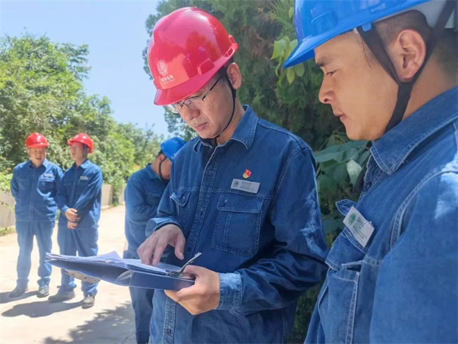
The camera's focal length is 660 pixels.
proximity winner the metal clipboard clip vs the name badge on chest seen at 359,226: the name badge on chest
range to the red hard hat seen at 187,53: 1.84 metres
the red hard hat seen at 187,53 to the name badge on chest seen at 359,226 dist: 0.81 metres
